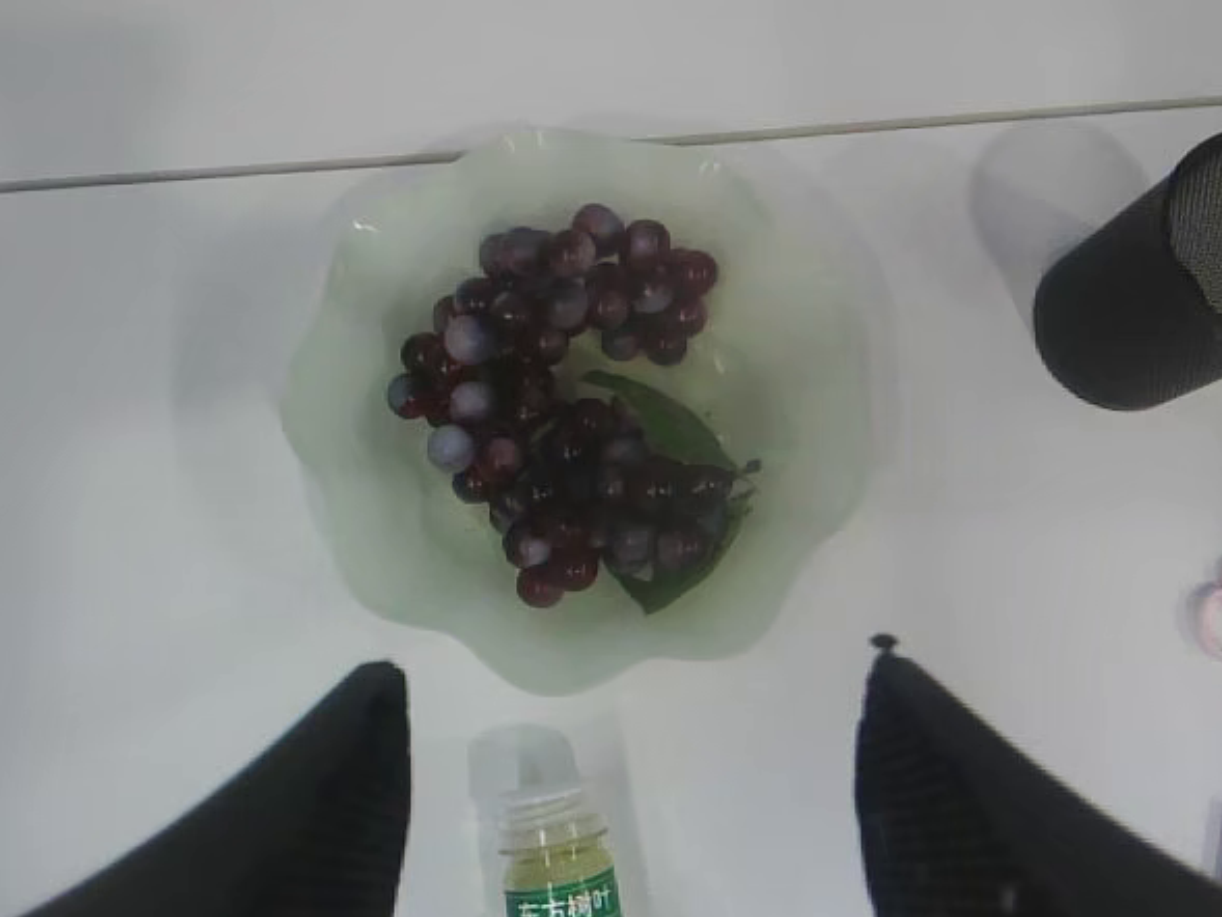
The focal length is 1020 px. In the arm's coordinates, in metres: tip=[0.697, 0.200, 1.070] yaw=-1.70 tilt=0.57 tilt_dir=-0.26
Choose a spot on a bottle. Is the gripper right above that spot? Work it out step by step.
Bottle: pixel (550, 880)
Spot straight below the gripper: (561, 691)
Error right in the image ≈ -0.002 m
Error up in the image ≈ -0.063 m
Image right, in the arm's axes = (cos(yaw), sin(yaw)) = (cos(-1.70), sin(-1.70)) = (-0.129, -0.992)
Image up, in the arm's axes = (-sin(yaw), cos(yaw)) = (0.992, -0.129)
Move = error right * image right + error up * image up = -0.002 * (-0.129, -0.992) + (-0.063) * (0.992, -0.129) = (-0.062, 0.010) m
Goal = tip + move = (0.697, 0.200) + (-0.062, 0.010) = (0.635, 0.210) m
Distance to move = sqrt((-0.062)^2 + 0.010^2) = 0.063 m
Lined up (within 0.02 m)? 0.063 >= 0.02, so no
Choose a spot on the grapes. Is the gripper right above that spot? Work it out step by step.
Grapes: pixel (563, 447)
Spot straight below the gripper: (561, 691)
Error right in the image ≈ -0.001 m
Error up in the image ≈ 0.089 m
Image right, in the arm's axes = (cos(yaw), sin(yaw)) = (cos(-1.70), sin(-1.70)) = (-0.129, -0.992)
Image up, in the arm's axes = (-sin(yaw), cos(yaw)) = (0.992, -0.129)
Move = error right * image right + error up * image up = -0.001 * (-0.129, -0.992) + 0.089 * (0.992, -0.129) = (0.088, -0.010) m
Goal = tip + move = (0.697, 0.200) + (0.088, -0.010) = (0.785, 0.190) m
Distance to move = sqrt(0.088^2 + (-0.010)^2) = 0.089 m
Lined up (within 0.02 m)? 0.089 >= 0.02, so no
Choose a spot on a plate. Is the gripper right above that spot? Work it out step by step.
Plate: pixel (364, 540)
Spot straight below the gripper: (561, 691)
Error right in the image ≈ -0.074 m
Error up in the image ≈ 0.054 m
Image right, in the arm's axes = (cos(yaw), sin(yaw)) = (cos(-1.70), sin(-1.70)) = (-0.129, -0.992)
Image up, in the arm's axes = (-sin(yaw), cos(yaw)) = (0.992, -0.129)
Move = error right * image right + error up * image up = -0.074 * (-0.129, -0.992) + 0.054 * (0.992, -0.129) = (0.063, 0.066) m
Goal = tip + move = (0.697, 0.200) + (0.063, 0.066) = (0.760, 0.266) m
Distance to move = sqrt(0.063^2 + 0.066^2) = 0.091 m
Lined up (within 0.02 m)? 0.091 >= 0.02, so no
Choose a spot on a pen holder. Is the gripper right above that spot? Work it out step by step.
Pen holder: pixel (1162, 281)
Spot straight below the gripper: (561, 691)
Error right in the image ≈ 0.210 m
Error up in the image ≈ 0.147 m
Image right, in the arm's axes = (cos(yaw), sin(yaw)) = (cos(-1.70), sin(-1.70)) = (-0.129, -0.992)
Image up, in the arm's axes = (-sin(yaw), cos(yaw)) = (0.992, -0.129)
Move = error right * image right + error up * image up = 0.210 * (-0.129, -0.992) + 0.147 * (0.992, -0.129) = (0.119, -0.227) m
Goal = tip + move = (0.697, 0.200) + (0.119, -0.227) = (0.816, -0.027) m
Distance to move = sqrt(0.119^2 + (-0.227)^2) = 0.256 m
Lined up (within 0.02 m)? 0.256 >= 0.02, so no
